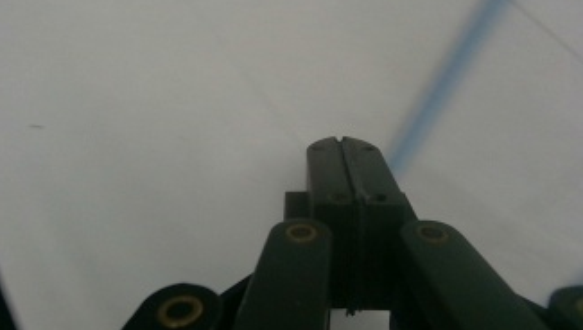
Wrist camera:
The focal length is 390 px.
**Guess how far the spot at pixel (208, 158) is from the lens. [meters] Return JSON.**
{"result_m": 0.136}

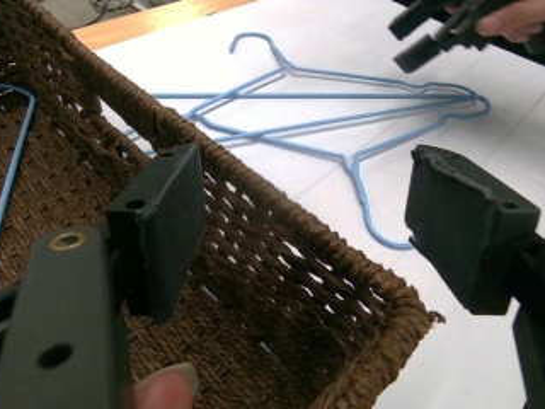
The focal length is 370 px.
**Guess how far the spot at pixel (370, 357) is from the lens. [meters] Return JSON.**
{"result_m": 0.108}

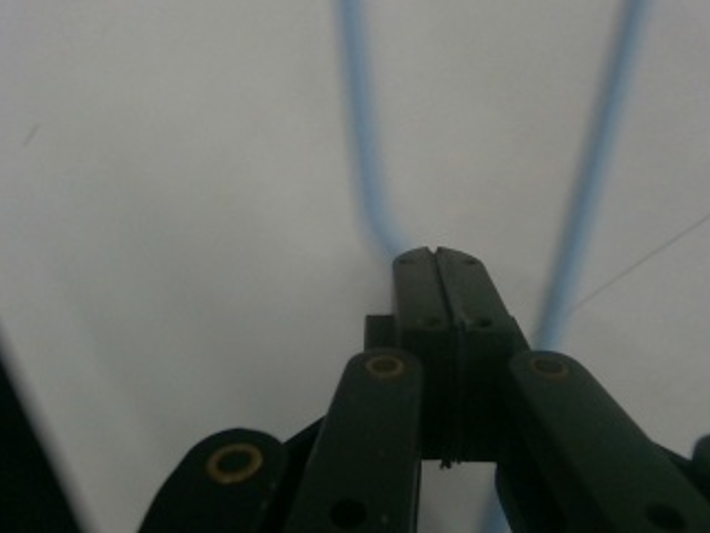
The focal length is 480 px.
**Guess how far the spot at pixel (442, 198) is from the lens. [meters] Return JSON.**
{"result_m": 0.121}

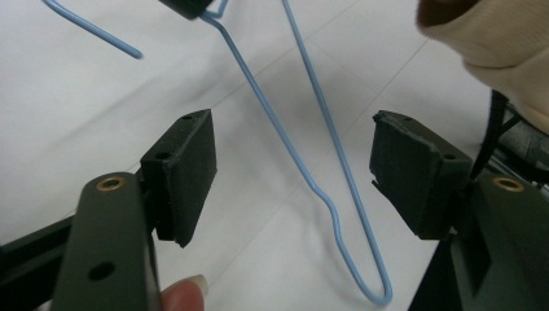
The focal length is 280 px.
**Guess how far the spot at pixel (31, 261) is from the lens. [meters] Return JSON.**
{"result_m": 0.064}

